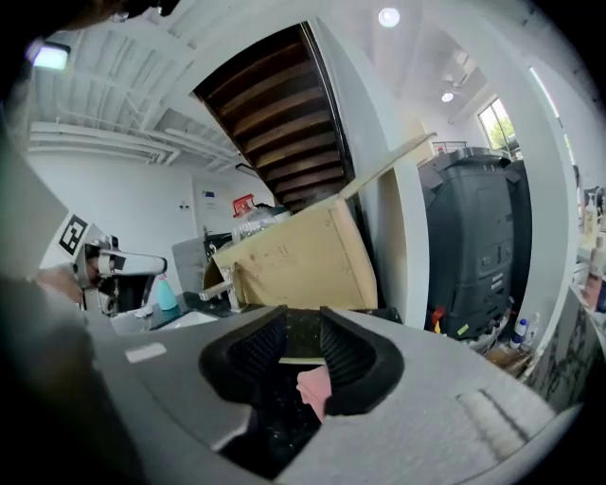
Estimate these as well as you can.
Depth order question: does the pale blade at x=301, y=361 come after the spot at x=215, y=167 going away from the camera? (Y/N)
N.
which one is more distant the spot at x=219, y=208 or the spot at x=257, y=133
The spot at x=219, y=208.
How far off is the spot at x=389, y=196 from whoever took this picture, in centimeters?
58.3 centimetres.
